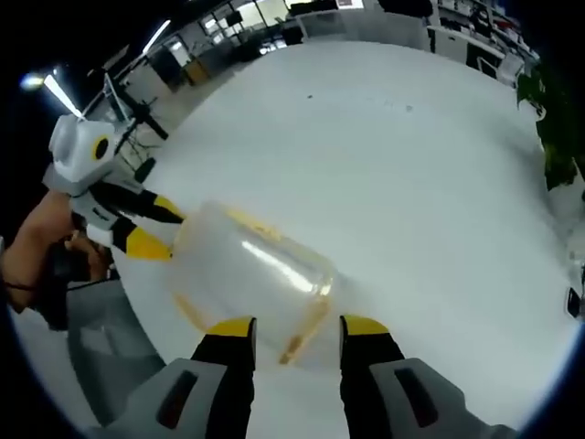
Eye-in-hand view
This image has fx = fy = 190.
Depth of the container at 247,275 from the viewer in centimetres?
23.4 centimeters or so.
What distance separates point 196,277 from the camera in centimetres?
It's 25.5 centimeters away.
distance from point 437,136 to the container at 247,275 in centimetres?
Estimated: 36.6 centimeters.
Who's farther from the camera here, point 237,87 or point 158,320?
Point 237,87 is further.
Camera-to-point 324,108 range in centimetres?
Roughly 33.1 centimeters.
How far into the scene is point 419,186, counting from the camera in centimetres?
It's 21.4 centimeters away.
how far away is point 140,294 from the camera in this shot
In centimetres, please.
Its depth is about 28.0 centimeters.
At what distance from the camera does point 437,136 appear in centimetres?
About 23.4 centimeters.
